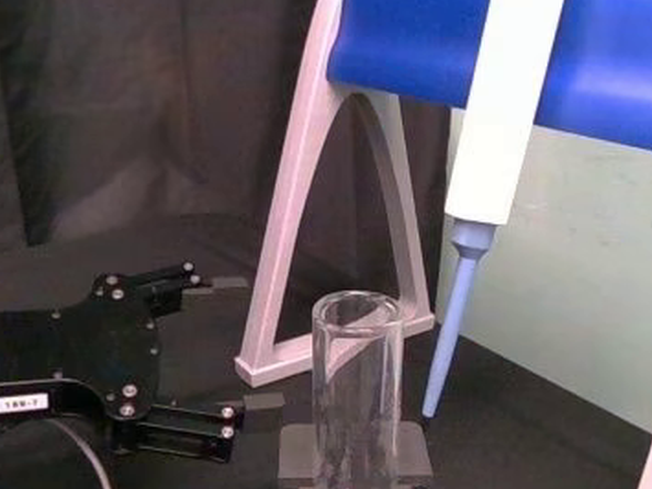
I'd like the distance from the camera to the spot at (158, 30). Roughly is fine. about 72 cm
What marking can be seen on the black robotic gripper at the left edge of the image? It bears a small white label with dark printed characters.
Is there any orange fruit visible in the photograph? No, there is not.
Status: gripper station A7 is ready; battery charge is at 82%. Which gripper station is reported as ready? Station A7.
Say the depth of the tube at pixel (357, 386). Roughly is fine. about 14 cm
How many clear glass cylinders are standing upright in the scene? There is one clear glass cylinder.
